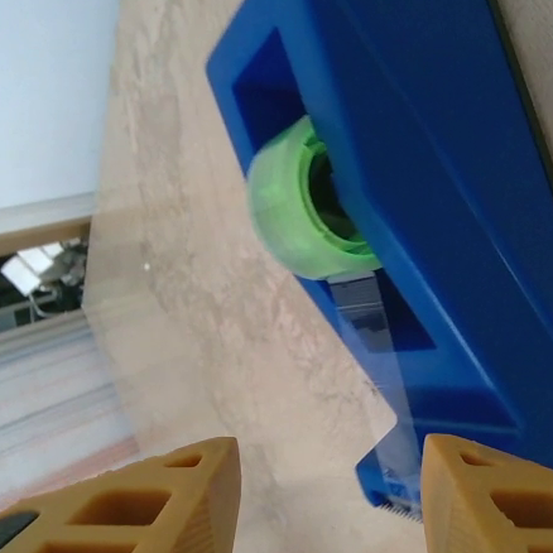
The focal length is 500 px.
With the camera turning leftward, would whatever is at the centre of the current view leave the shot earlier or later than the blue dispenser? later
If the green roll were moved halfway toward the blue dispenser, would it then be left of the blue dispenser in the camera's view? yes
